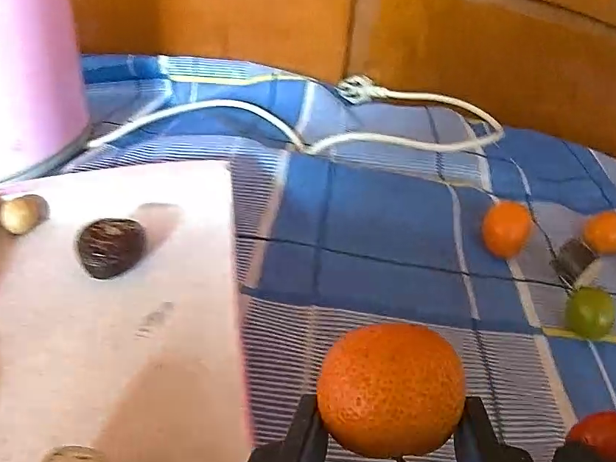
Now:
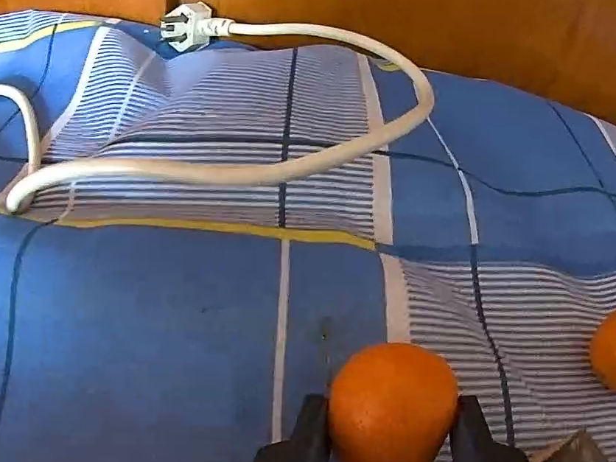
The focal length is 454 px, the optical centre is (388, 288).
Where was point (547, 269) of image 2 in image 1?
[562, 205]
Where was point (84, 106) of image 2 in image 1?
[313, 121]
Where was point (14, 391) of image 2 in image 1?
[333, 217]
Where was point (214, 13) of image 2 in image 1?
[374, 82]
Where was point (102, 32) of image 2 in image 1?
[311, 84]
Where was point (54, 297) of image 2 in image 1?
[349, 185]
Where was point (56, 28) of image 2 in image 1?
[274, 77]
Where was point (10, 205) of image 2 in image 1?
[313, 149]
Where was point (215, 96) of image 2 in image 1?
[393, 124]
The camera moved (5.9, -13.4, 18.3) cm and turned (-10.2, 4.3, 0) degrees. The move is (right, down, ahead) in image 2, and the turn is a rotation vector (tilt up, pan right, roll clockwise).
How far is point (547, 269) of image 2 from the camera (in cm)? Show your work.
Same point in image 1: (562, 205)
Lens distortion: too large to triangulate
Depth ≈ 18.9 cm
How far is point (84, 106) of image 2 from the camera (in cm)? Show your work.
Same point in image 1: (313, 121)
Lens distortion: too large to triangulate
Depth ≈ 18.5 cm
